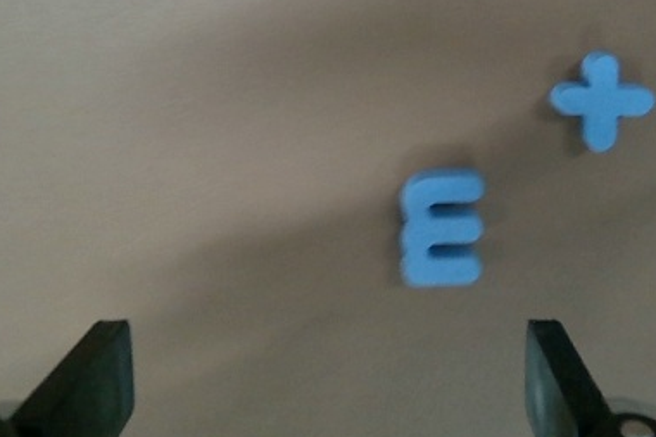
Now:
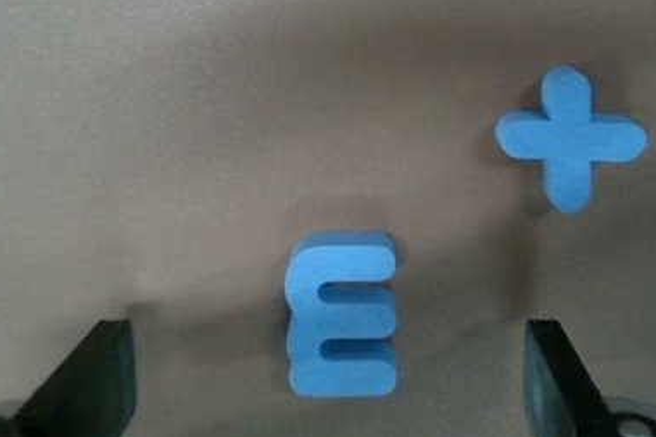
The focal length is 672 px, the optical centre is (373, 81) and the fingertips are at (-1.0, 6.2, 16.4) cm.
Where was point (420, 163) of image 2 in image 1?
[494, 118]
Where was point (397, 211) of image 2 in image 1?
[481, 152]
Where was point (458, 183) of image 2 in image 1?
[522, 132]
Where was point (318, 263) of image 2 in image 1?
[428, 190]
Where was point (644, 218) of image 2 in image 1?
[650, 155]
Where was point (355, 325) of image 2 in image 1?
[452, 233]
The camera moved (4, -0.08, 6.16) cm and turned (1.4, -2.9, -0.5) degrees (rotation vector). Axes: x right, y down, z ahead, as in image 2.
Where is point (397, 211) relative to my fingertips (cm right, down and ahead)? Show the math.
Match in image 1: (481, 152)
Lens distortion: small
Corrected for the turn = (481, 152) rotated by (-1.4, 2.9, 0.5) degrees = (516, 171)
Disparity in x = 516 - 397 = 119 px
Pixels from centre = 516 - 373 = 143 px
Depth = (focal length * move right - pixels from centre * move ahead) / disparity = (672 * 4 - 143 * 6.16) / 119 = (2688 - 880.88) / 119 = 1807.12 / 119 = 15.2 cm
Right of the camera = (x - centre x) * depth / focal length = (397 - 373) * 15.2 / 672 = 0.5 cm
Down from the camera = (y - centre y) * depth / focal length = (211 - 81) * 15.2 / 672 = 2.9 cm
Offset = (right, down, depth) - fingertips = (0.5, 2.9, 15.2) - (-1.0, 6.2, 16.4) = (1.5, -3.3, -1.2) cm
Between the fingers? no
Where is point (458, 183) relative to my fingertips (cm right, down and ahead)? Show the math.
Match in image 1: (522, 132)
Lens distortion: small
Corrected for the turn = (522, 132) rotated by (-1.4, 2.9, 0.5) degrees = (558, 151)
Disparity in x = 558 - 458 = 100 px
Pixels from centre = 558 - 373 = 185 px
Depth = (focal length * move right - pixels from centre * move ahead) / disparity = (672 * 4 - 185 * 6.16) / 100 = (2688 - 1139.6) / 100 = 1548.4 / 100 = 15.5 cm
Right of the camera = (x - centre x) * depth / focal length = (458 - 373) * 15.5 / 672 = 2.0 cm
Down from the camera = (y - centre y) * depth / focal length = (183 - 81) * 15.5 / 672 = 2.4 cm
Offset = (right, down, depth) - fingertips = (2.0, 2.4, 15.5) - (-1.0, 6.2, 16.4) = (3.0, -3.8, -0.9) cm
Between the fingers? no
